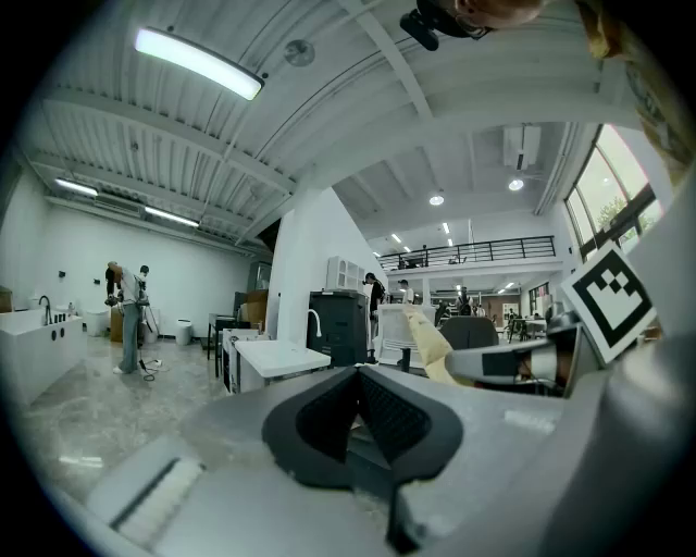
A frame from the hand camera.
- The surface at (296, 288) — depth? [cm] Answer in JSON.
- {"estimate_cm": 165.9}
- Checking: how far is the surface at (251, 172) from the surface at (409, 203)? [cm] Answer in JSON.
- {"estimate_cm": 599.4}
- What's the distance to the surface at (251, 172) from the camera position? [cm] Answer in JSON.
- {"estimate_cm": 166.8}
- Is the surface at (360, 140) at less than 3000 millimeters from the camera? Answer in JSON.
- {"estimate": true}
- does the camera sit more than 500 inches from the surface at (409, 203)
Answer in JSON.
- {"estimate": false}
